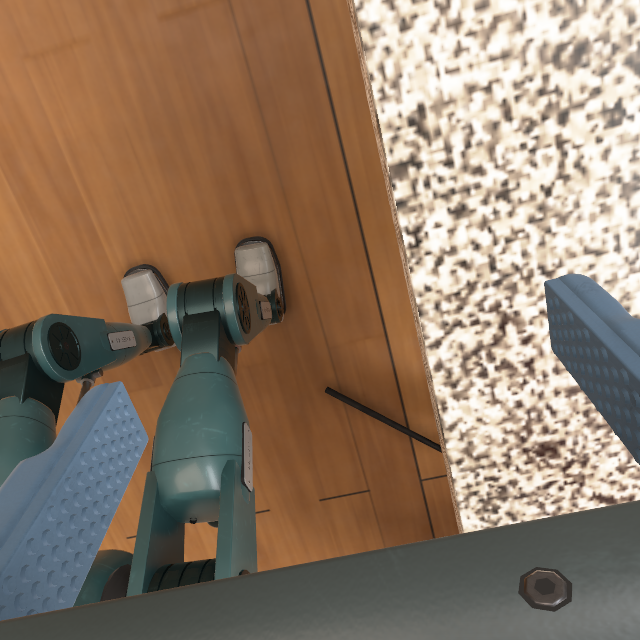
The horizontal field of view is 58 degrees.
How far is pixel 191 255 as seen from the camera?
128.7 centimetres

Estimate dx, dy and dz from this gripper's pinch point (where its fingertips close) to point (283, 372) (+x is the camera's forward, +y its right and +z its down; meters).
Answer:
(1.257, -0.092, 0.116)

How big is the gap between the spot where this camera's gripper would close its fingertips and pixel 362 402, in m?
1.31

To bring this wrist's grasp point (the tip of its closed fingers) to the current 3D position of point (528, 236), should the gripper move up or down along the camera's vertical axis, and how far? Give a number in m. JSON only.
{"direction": "up", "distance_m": 0.063}

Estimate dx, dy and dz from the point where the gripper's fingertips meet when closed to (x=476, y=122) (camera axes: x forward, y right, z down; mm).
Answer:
(177, 85, -124)

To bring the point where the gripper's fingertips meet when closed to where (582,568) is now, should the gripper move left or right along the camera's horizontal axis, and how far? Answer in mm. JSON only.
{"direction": "right", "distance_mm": 21}

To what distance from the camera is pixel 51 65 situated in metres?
1.13

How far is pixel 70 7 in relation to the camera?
3.563ft

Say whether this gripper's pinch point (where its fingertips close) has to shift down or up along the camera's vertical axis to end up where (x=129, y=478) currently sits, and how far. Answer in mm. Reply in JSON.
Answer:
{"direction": "down", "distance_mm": 28}

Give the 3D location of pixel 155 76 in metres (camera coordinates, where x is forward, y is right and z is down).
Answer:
(1.135, -0.321, -0.476)

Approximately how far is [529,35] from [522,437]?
0.26m

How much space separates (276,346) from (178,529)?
2.394 ft

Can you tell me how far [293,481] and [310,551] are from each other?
0.26 m

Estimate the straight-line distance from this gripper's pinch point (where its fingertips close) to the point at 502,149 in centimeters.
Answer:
23.7

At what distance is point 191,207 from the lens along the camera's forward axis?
124.2cm

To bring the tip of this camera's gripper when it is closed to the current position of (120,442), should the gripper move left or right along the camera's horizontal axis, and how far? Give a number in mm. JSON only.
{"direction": "left", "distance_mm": 53}

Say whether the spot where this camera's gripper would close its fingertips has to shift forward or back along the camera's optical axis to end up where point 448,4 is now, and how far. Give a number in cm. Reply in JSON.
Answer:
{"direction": "forward", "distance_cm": 15.3}

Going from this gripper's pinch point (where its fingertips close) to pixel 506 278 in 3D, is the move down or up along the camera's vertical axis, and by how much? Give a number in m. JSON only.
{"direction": "up", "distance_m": 0.038}

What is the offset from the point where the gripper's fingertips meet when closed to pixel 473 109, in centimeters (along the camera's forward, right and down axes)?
(17.4, 8.3, -13.0)

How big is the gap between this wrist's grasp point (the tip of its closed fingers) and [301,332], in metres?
1.21
